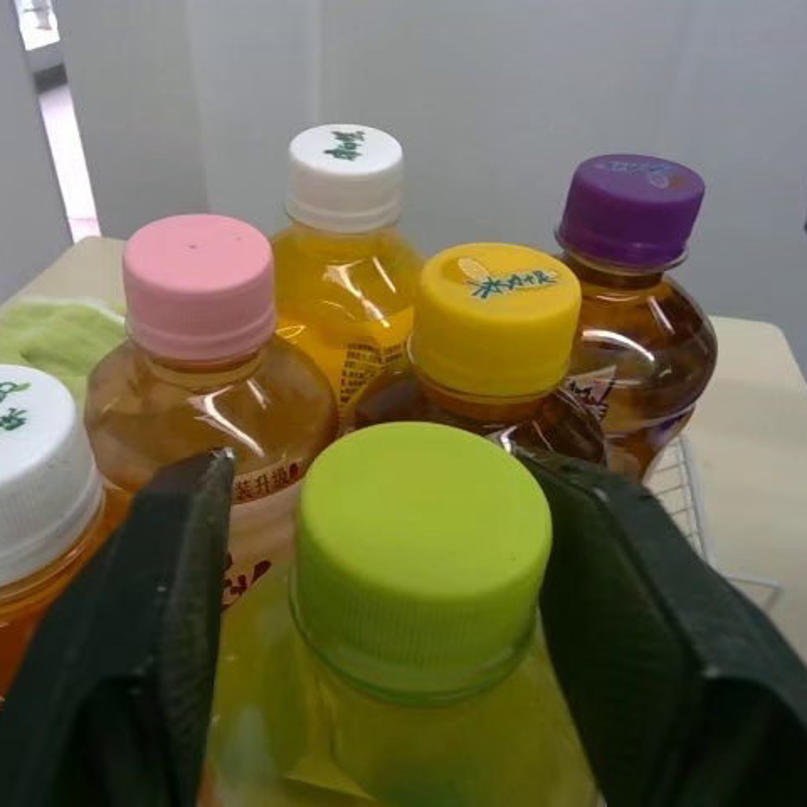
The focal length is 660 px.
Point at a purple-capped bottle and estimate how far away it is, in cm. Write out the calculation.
Location: (644, 357)
Opposite edges: (627, 155), (648, 470)
Size in the image = √((648 − 627)² + (470 − 155)²) = 316 px
Physical size ≈ 8.9 cm
Depth = focal length × physical size / size in the image = 660 × 8.9 / 316 = 18.6 cm
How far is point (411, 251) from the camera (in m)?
0.20
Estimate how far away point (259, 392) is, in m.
0.15
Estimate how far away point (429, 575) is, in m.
0.07
